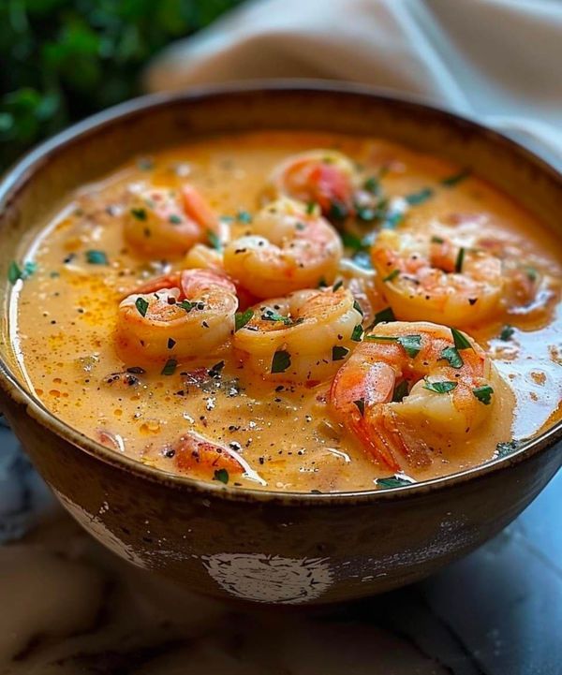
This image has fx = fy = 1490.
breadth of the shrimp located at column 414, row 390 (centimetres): 4.7
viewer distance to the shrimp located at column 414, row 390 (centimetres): 41.7
